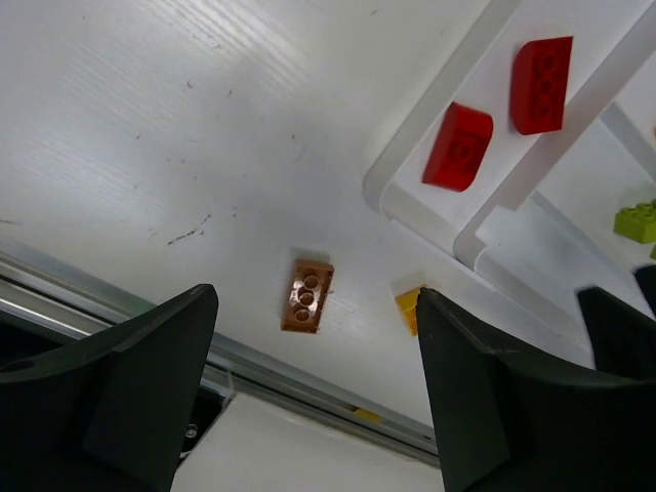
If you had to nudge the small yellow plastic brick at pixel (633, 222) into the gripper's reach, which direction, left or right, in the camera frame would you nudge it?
left
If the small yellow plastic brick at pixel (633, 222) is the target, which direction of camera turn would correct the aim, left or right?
right
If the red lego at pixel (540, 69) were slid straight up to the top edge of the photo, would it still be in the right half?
yes
